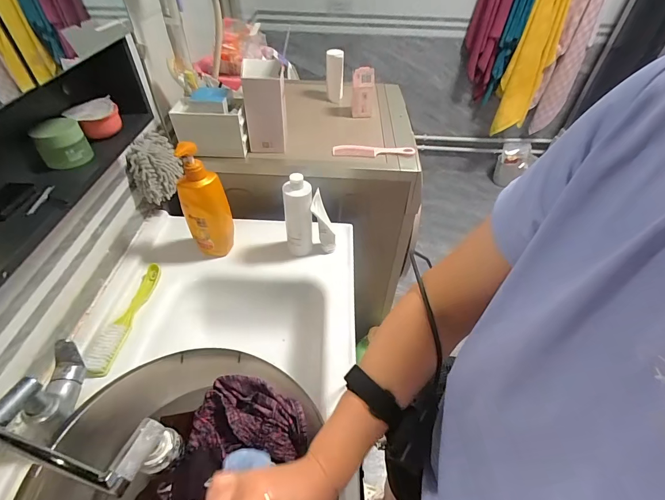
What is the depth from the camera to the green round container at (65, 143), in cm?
49.8
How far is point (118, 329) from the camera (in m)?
0.630
